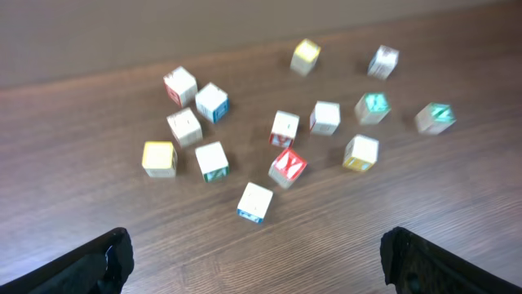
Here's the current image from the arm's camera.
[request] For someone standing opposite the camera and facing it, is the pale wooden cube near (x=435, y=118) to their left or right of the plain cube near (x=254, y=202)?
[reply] left
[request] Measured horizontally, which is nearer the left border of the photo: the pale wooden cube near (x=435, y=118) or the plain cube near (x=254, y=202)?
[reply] the plain cube
